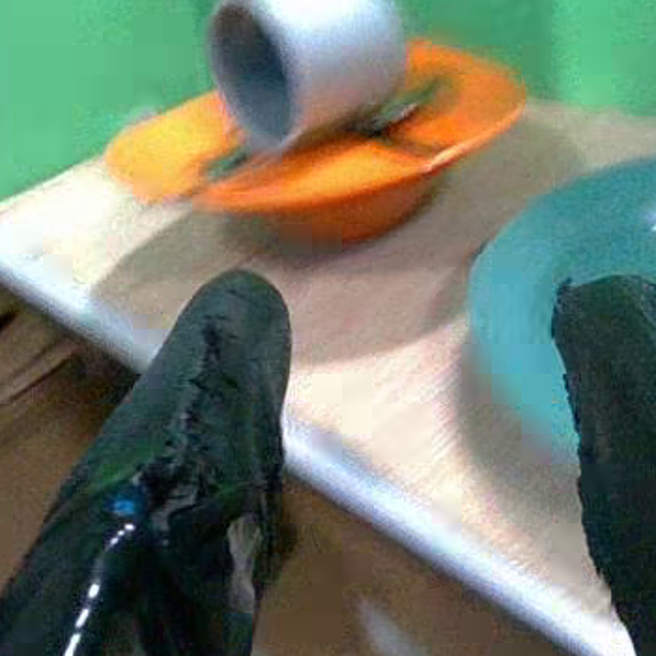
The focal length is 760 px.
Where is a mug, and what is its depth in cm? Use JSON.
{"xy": [307, 53], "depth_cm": 33.8}
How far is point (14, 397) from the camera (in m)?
0.614
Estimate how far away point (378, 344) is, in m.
0.325
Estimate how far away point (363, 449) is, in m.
0.276
